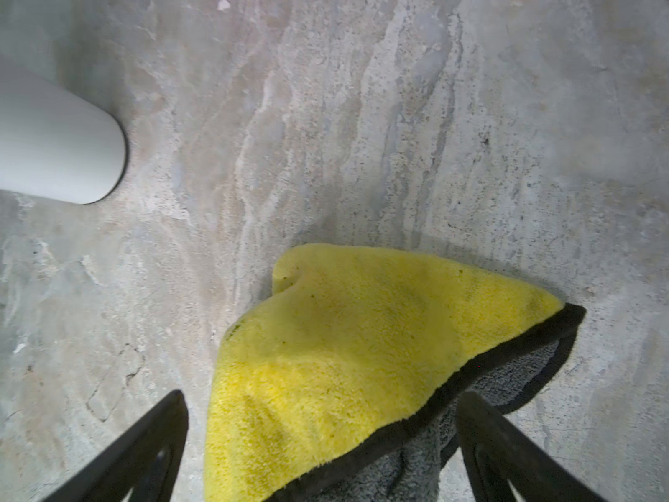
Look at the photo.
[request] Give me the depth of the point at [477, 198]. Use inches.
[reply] 7 in
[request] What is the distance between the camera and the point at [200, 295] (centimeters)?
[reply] 18 cm
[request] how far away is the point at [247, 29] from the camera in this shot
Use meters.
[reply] 0.19 m
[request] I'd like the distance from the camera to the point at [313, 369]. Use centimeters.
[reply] 13 cm
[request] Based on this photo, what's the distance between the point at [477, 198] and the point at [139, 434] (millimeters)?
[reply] 184 mm
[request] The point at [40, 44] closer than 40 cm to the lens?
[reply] yes
